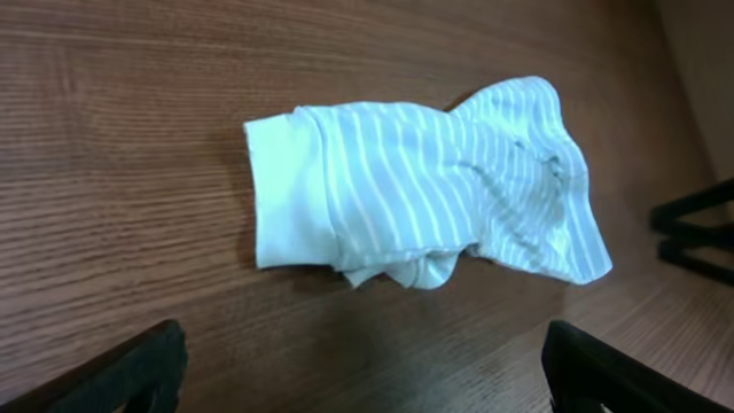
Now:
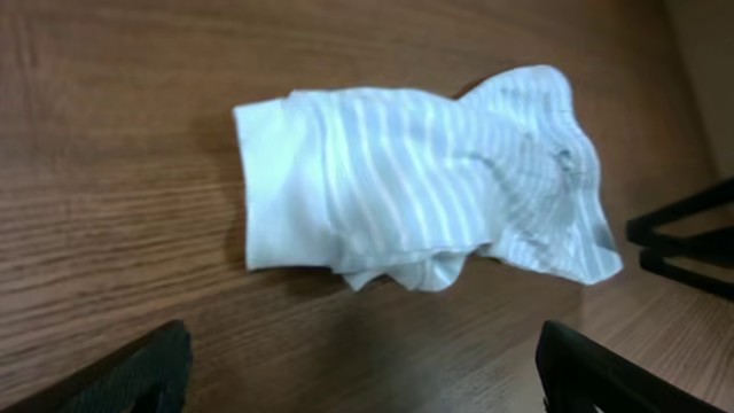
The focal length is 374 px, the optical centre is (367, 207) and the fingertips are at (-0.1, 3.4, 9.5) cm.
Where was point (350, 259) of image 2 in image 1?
[349, 258]
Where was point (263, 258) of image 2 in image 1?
[271, 258]
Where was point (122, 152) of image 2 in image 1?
[147, 163]
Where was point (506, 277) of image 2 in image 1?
[497, 276]
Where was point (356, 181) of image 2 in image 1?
[354, 188]
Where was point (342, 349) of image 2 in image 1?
[343, 341]
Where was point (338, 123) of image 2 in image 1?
[338, 135]
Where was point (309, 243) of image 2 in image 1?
[311, 244]
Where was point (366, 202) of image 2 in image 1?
[363, 206]
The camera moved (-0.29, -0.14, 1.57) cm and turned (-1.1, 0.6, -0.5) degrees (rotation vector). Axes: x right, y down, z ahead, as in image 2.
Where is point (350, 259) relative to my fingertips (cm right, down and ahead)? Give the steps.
Same point in image 1: (349, 258)
Lens distortion: small
With the camera's turn undone = (349, 258) rotated by (1.1, -0.6, 0.5) degrees = (345, 251)
Parallax in y = 251 − 259 = -8 px, too small to triangulate
Estimated depth ≈ 14.0 cm
Right of the camera = (x − centre x) × depth / focal length = (350 − 367) × 14.0 / 374 = -0.6 cm
Down from the camera = (y − centre y) × depth / focal length = (259 − 207) × 14.0 / 374 = 1.9 cm
Offset = (right, down, depth) − fingertips = (-0.6, 1.9, 14.0) − (-0.1, 3.4, 9.5) = (-0.5, -1.5, 4.5) cm
Between the fingers? no
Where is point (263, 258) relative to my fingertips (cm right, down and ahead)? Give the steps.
Same point in image 1: (271, 258)
Lens distortion: small
With the camera's turn undone = (271, 258) rotated by (1.1, -0.6, 0.5) degrees = (267, 250)
Parallax in y = 250 − 258 = -8 px, too small to triangulate
Estimated depth ≈ 13.9 cm
Right of the camera = (x − centre x) × depth / focal length = (263 − 367) × 13.9 / 374 = -3.9 cm
Down from the camera = (y − centre y) × depth / focal length = (258 − 207) × 13.9 / 374 = 1.9 cm
Offset = (right, down, depth) − fingertips = (-3.9, 1.9, 13.9) − (-0.1, 3.4, 9.5) = (-3.8, -1.5, 4.4) cm
Between the fingers? no
